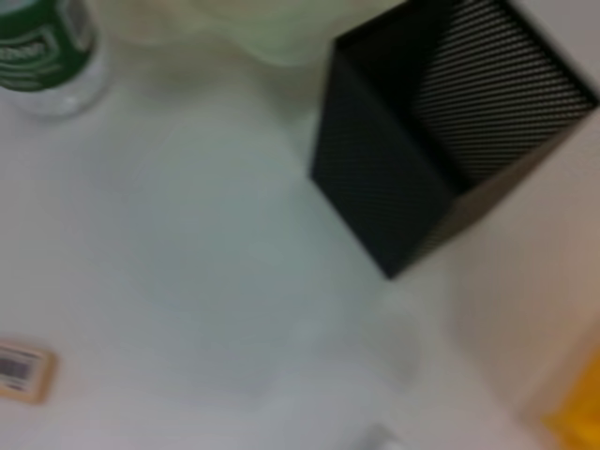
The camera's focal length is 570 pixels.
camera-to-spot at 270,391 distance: 25.9 centimetres
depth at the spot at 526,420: 26.5 centimetres
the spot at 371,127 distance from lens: 20.9 centimetres
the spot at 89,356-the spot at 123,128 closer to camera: The spot at 89,356
